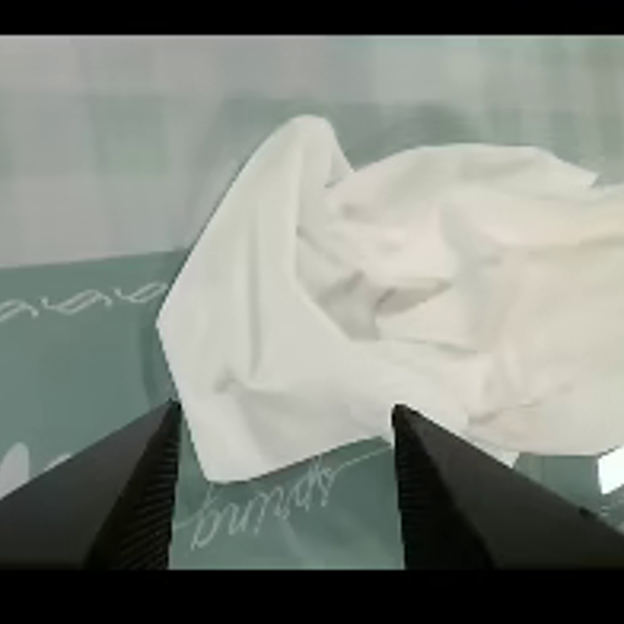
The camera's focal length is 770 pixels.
Is the point at <97, 170> farther from the camera than the point at <552, 482>, or is it the other way around? Tell me briefly.
The point at <552, 482> is further away.
Give me the range from the camera to the point at <269, 539>. No need to be exact. Tell me briefly.
It's roughly 39 centimeters from the lens.
Which object has the greater depth, the point at <65, 97> or the point at <211, 119>? Tell me briefly.
Looks like the point at <211, 119>.
Would you say the point at <256, 440> lies more than 75 centimeters from where the camera is?
no
Distance of the point at <552, 482> relative to the point at <65, 97>? No need to be exact. Tell me briefly.
Roughly 43 centimeters in a straight line.
Roughly how far is the point at <243, 348> from the point at <211, 119> in the actual scene? No need to be exact. Tell me briefly.
I get 12 centimeters.
distance camera the point at <243, 348>
No need to be exact. Tell me briefly.
Depth: 38 centimeters.
Determine the distance from the point at <269, 539> to the point at <256, 440>. No need to be exact. Tell me briefly.
About 5 centimeters, straight-line.
